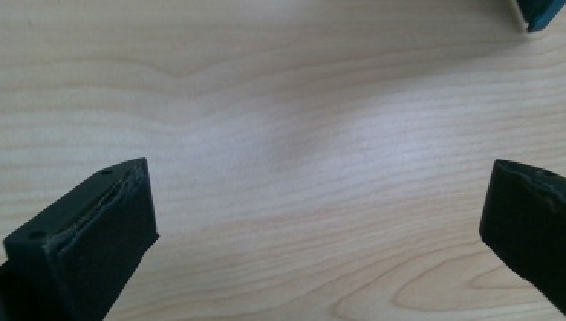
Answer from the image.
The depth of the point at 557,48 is 204 millimeters.
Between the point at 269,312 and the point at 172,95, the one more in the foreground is the point at 269,312.
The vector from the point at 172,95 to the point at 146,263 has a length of 76 millimeters.
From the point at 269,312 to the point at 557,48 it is 229 millimeters.
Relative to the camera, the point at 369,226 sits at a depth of 153 millimeters.
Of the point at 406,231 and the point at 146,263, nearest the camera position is the point at 146,263.
